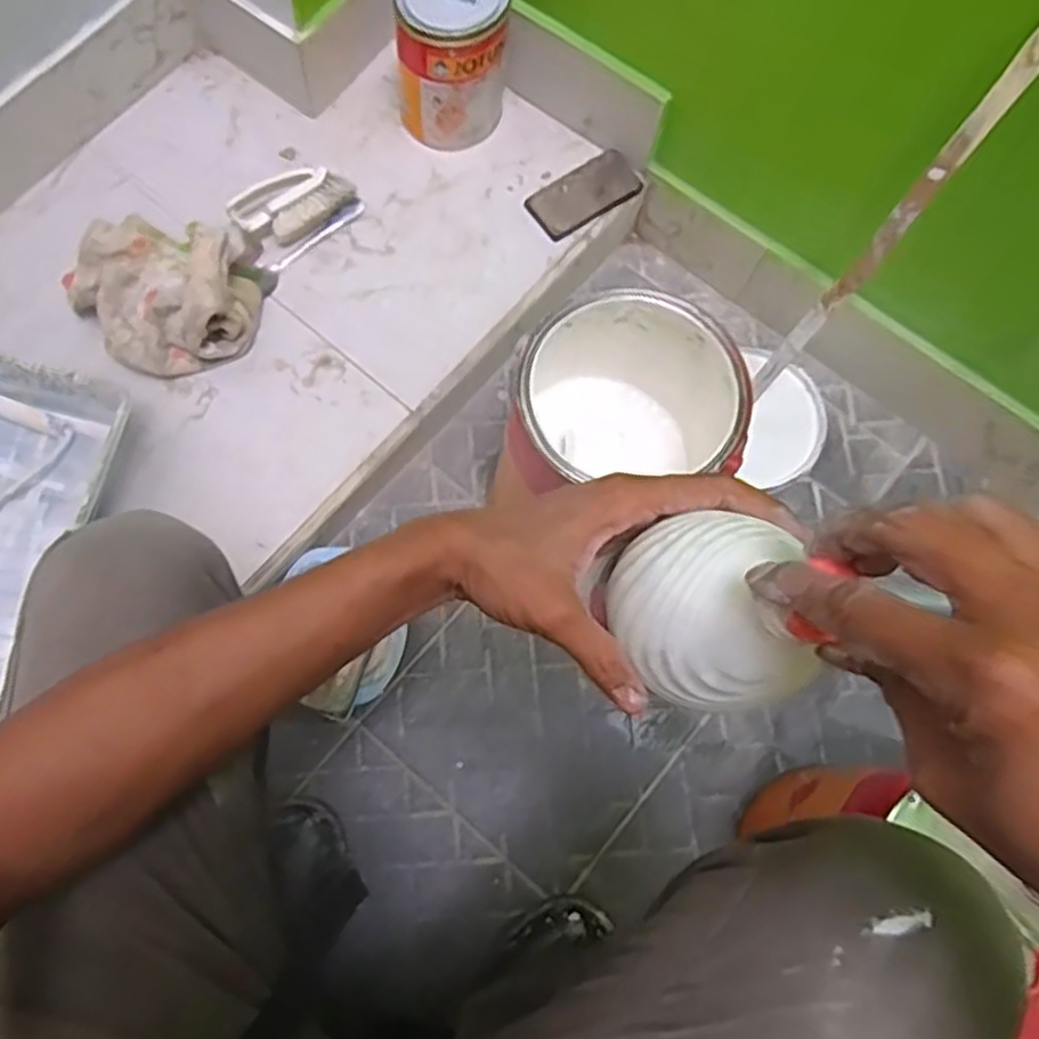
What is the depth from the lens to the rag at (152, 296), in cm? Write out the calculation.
Edges: (66, 296), (264, 296)
Actual span across the view ≈ 19.2 cm
Span in the image = 264 - 66 = 198 px
Focal length ≈ 770 px
Depth = focal length × actual span / span in the image = 770 × 19.2 / 198 = 74.7 cm
